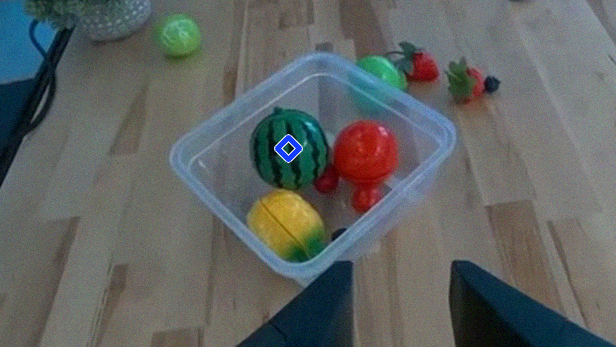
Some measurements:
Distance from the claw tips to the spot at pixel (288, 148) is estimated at 275 mm.
